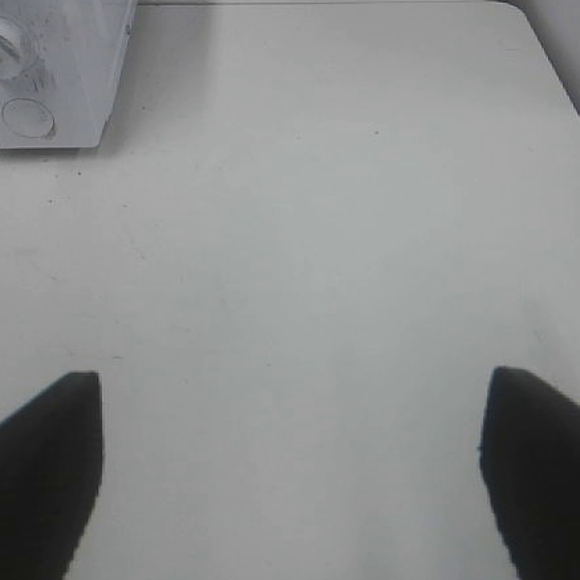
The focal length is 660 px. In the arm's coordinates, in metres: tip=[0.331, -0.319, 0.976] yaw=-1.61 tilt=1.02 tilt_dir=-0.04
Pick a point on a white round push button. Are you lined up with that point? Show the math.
White round push button: pixel (29, 118)
Going straight down, the gripper lands: below the picture
Error right in the picture ≈ -0.186 m
Error up in the picture ≈ 0.327 m
Picture right, in the arm's axes = (cos(yaw), sin(yaw)) = (cos(-1.61), sin(-1.61)) = (-0.039, -0.999)
Picture up, in the arm's axes = (-sin(yaw), cos(yaw)) = (0.999, -0.039)
Move = error right * picture right + error up * picture up = -0.186 * (-0.039, -0.999) + 0.327 * (0.999, -0.039) = (0.334, 0.173) m
Goal = tip + move = (0.331, -0.319) + (0.334, 0.173) = (0.665, -0.146) m
Length of the move = sqrt(0.334^2 + 0.173^2) = 0.376 m
Lined up (within 0.02 m)? 0.376 >= 0.02, so no
